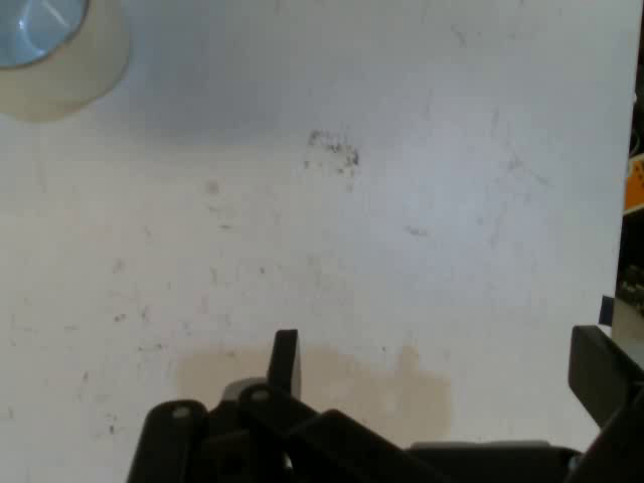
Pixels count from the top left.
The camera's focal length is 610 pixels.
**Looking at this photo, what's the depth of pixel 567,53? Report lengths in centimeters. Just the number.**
37.6

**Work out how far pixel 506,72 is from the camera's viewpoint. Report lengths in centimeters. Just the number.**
37.6

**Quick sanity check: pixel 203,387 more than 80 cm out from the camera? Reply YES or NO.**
NO.

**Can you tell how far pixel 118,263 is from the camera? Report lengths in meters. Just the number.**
0.379

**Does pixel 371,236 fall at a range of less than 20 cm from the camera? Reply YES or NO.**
NO.

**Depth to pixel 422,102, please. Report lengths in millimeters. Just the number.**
377

